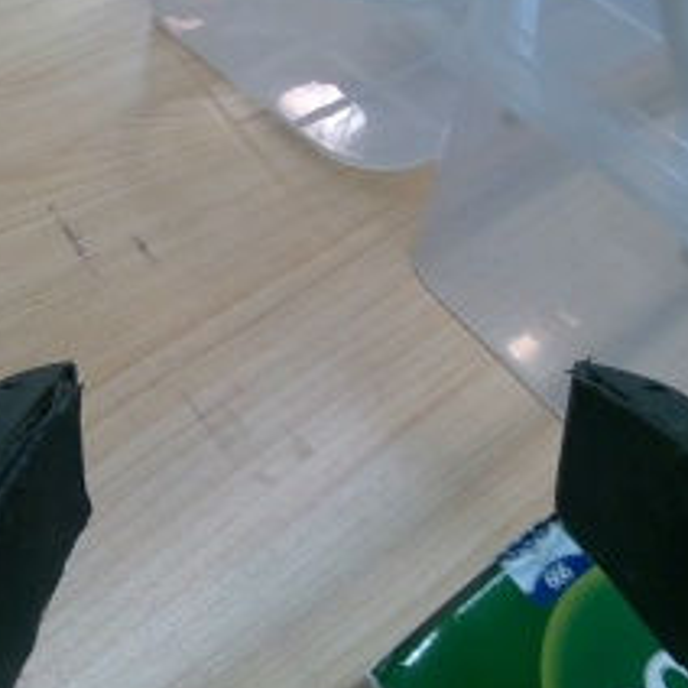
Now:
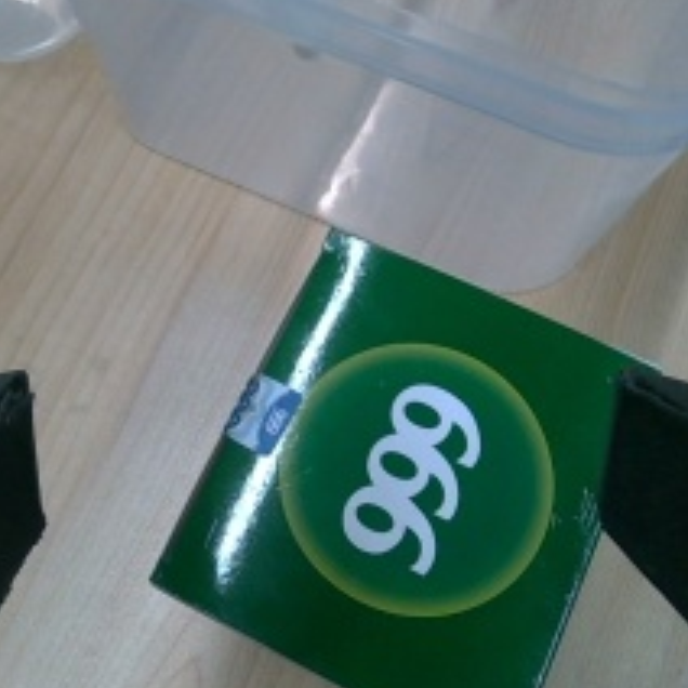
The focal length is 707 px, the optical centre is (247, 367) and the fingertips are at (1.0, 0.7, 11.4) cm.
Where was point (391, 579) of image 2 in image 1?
out of view
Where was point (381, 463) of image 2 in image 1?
[662, 676]
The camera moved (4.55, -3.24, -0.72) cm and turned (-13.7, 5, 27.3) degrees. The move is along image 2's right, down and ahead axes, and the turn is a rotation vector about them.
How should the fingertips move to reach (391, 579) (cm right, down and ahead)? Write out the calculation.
Same point in image 1: out of view, so can't triangulate
Depth by eye ≈ 13.8 cm
Right of the camera = (x − centre x) × depth ÷ focal length = (391 − 247) × 13.8 ÷ 707 = 2.8 cm
Down from the camera = (y − centre y) × depth ÷ focal length = (579 − 367) × 13.8 ÷ 707 = 4.1 cm
From the fingertips = (right, down, depth) − fingertips = (2.8, 4.1, 13.8) − (1.0, 0.7, 11.4) = (1.8, 3.4, 2.4) cm
Would closing now pinch that exact spot? no
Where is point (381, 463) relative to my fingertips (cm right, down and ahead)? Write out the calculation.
Same point in image 1: (662, 676)
Lens distortion: small
With the camera's turn undone = (662, 676) rotated by (13.7, -5, -27.3) degrees = (619, 300)
Parallax in x = 619 − 381 = 238 px
Pixels from centre = 619 − 247 = 372 px
Depth = (focal length × move right − pixels from centre × move ahead) ÷ parallax = (707 × 4.55 − 372 × (-0.72)) ÷ 238 = (3216.85 − (-267.84)) ÷ 238 = 3484.69 ÷ 238 = 14.6 cm
Right of the camera = (x − centre x) × depth ÷ focal length = (381 − 247) × 14.6 ÷ 707 = 2.8 cm
Down from the camera = (y − centre y) × depth ÷ focal length = (463 − 367) × 14.6 ÷ 707 = 2.0 cm
From the fingertips = (right, down, depth) − fingertips = (2.8, 2.0, 14.6) − (1.0, 0.7, 11.4) = (1.8, 1.3, 3.2) cm
Would closing now pinch that exact spot? no
